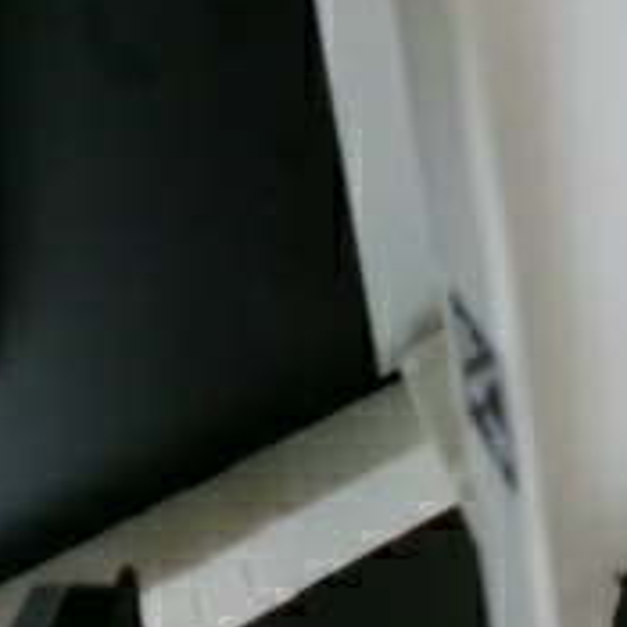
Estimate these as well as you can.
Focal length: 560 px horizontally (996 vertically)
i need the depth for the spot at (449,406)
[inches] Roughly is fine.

9 inches, roughly.

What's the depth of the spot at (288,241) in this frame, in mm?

The camera is 216 millimeters from the spot at (288,241).

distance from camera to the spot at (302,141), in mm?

About 209 millimeters.

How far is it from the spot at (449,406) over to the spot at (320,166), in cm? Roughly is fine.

Close to 7 centimeters.

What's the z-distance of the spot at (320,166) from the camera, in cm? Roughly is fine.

Somewhere near 21 centimeters.

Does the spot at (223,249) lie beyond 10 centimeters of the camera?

Yes.

